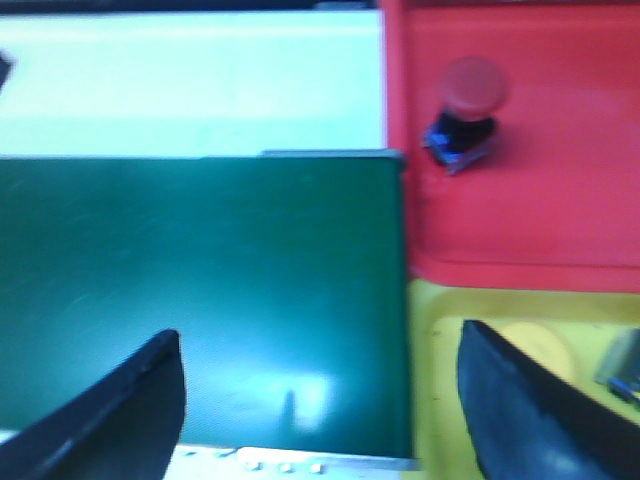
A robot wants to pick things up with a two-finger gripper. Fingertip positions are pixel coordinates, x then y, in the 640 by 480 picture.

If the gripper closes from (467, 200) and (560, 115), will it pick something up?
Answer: No

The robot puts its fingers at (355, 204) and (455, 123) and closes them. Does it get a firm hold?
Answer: No

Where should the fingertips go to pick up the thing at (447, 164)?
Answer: [[415, 102], [513, 129]]

